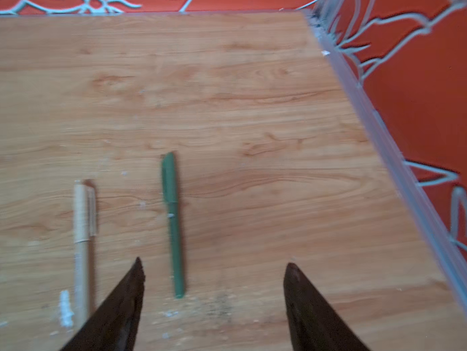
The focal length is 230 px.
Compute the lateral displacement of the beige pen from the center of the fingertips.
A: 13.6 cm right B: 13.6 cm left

B

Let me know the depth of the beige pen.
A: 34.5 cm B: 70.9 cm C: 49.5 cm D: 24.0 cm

D

